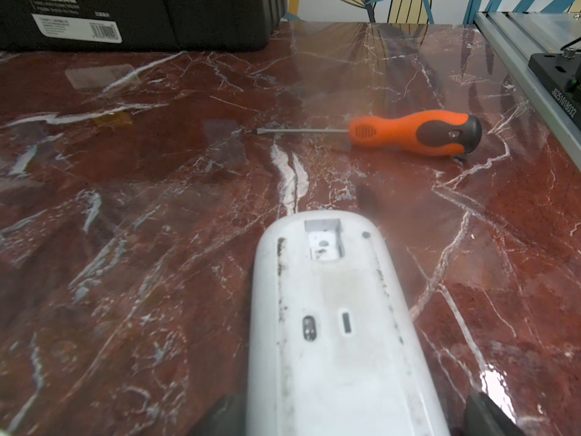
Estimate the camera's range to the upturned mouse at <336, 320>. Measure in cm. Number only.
9.6
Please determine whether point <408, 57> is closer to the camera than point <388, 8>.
Yes.
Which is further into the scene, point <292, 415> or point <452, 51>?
point <452, 51>
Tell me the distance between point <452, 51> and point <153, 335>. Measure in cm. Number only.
38.6
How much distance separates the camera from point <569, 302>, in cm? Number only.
11.1
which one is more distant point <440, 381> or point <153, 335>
point <153, 335>
